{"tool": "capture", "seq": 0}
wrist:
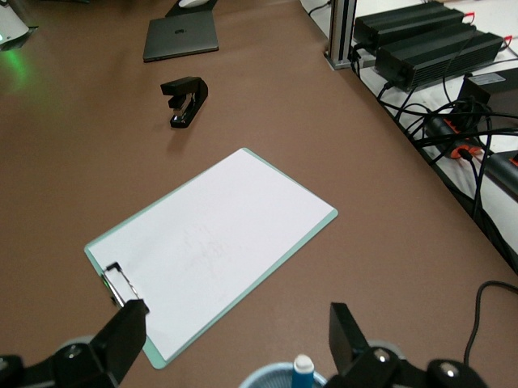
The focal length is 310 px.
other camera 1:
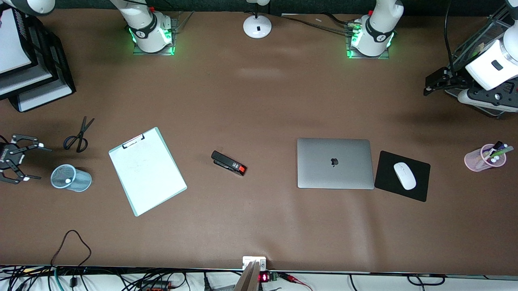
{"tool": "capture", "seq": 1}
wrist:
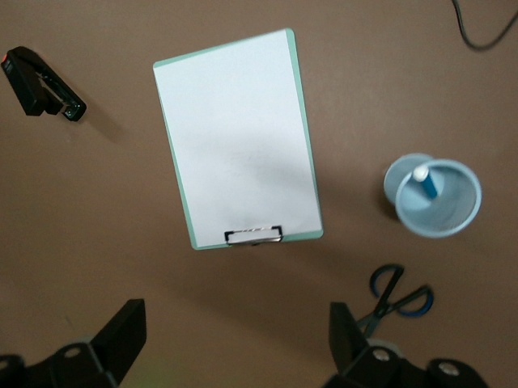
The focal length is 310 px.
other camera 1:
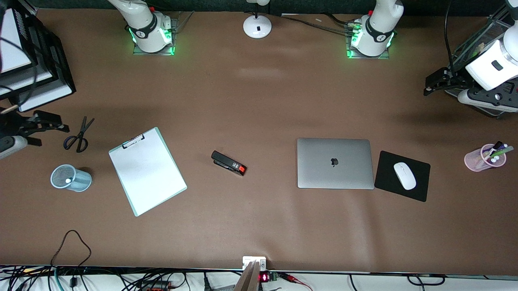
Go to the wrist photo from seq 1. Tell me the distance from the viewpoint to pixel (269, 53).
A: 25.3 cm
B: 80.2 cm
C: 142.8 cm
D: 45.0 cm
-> D
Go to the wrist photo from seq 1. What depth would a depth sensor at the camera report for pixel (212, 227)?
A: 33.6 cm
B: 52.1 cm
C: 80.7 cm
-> B
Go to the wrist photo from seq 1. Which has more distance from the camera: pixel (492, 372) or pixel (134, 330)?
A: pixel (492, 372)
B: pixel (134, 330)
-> A
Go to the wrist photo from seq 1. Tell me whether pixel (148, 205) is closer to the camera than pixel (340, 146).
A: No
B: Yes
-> A
